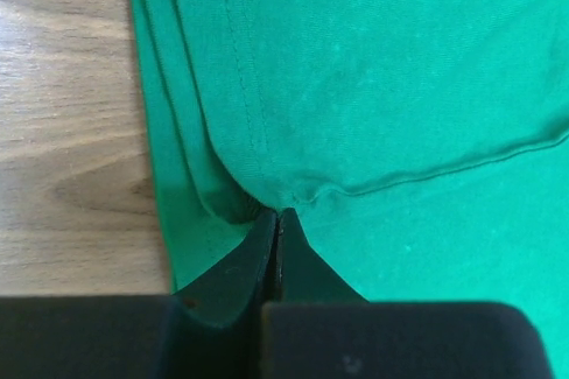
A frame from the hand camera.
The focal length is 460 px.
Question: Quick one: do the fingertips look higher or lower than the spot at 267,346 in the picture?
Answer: higher

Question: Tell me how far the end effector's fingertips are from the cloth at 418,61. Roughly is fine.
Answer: roughly 8 cm

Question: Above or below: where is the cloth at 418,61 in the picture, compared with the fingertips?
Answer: above

